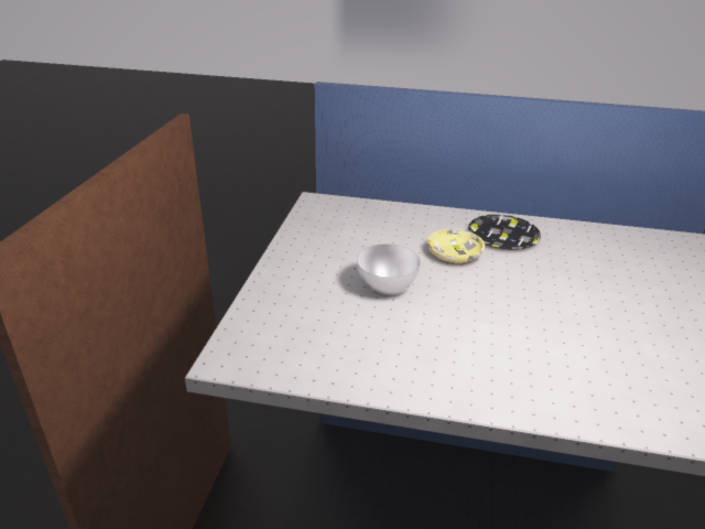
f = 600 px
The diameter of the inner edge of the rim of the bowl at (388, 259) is 4.2 inches.
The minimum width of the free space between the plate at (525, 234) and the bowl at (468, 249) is 0.6 inches.
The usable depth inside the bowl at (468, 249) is 0.9 inches.
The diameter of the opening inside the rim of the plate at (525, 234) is 5.3 inches.
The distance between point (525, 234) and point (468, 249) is 5.8 inches.
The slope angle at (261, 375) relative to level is 0 deg.
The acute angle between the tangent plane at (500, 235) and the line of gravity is 90 deg.
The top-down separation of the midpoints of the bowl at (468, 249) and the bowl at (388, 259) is 7.0 inches.
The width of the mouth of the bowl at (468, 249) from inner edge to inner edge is 4.0 inches.
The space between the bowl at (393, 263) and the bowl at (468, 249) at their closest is 2.8 inches.
